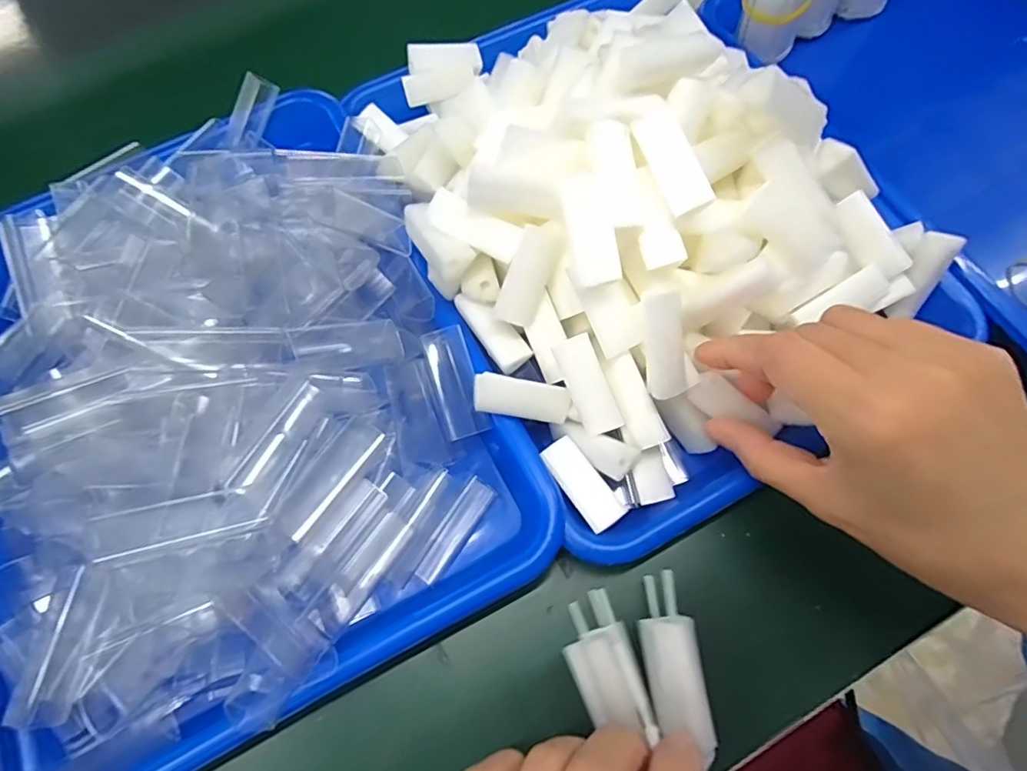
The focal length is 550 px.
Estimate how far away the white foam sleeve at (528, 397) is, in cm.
26.4
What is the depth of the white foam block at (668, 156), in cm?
24.2
